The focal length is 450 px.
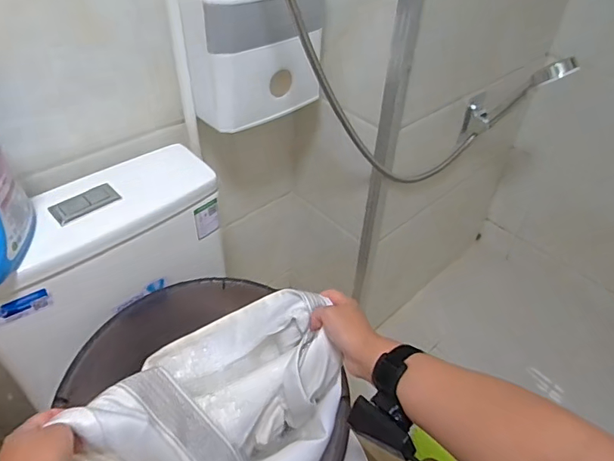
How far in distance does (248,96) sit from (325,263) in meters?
0.570

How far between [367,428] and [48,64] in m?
0.628

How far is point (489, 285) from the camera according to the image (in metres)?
1.723

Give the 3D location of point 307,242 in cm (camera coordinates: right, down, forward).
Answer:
(0.5, 2.9, 118.9)

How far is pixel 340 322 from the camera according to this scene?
0.542m

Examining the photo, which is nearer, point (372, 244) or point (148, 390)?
point (148, 390)

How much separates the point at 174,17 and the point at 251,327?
467 millimetres

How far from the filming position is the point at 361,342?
515mm

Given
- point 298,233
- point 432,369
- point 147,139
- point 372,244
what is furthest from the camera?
point 298,233

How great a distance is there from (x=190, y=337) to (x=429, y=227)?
1304 millimetres

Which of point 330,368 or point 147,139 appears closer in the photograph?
point 330,368

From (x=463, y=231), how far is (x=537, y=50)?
69.2 cm

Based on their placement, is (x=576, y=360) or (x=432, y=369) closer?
(x=432, y=369)

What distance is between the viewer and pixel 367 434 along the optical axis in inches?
18.26

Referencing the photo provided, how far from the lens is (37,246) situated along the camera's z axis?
1.942 ft

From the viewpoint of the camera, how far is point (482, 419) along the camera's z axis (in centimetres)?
35.5

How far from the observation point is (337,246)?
115.7 centimetres

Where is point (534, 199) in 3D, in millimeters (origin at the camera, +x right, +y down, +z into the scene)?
(726, -100, 1381)

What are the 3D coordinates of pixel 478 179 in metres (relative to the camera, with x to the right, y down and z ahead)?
(0.601, -0.181, 1.520)

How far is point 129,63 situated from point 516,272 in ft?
4.727

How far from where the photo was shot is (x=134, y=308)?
0.688 m

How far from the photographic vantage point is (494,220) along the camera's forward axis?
1.557 m

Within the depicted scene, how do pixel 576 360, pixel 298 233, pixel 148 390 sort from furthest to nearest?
1. pixel 576 360
2. pixel 298 233
3. pixel 148 390
